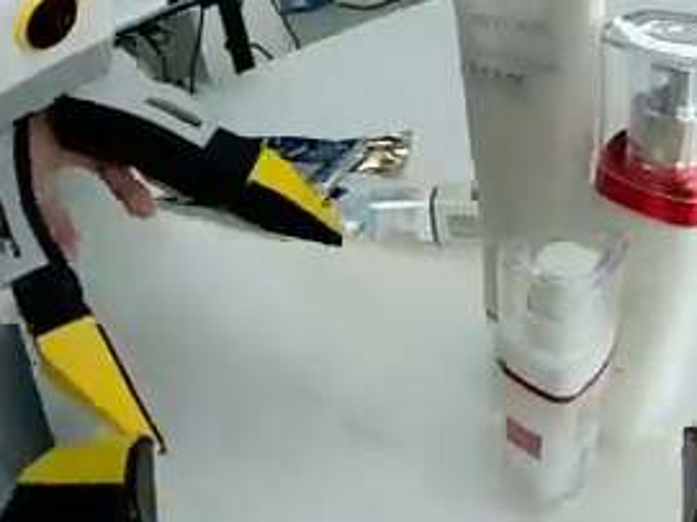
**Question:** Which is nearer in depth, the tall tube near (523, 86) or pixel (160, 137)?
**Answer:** the tall tube near (523, 86)

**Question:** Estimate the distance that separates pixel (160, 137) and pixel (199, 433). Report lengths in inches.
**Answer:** 5.6 inches

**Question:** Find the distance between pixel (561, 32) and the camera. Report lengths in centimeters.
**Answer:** 13.2 centimeters

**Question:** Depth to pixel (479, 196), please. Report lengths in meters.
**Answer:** 0.199 meters

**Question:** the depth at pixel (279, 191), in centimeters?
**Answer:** 21.2 centimeters

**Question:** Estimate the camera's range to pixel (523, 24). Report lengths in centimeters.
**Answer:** 14.1 centimeters

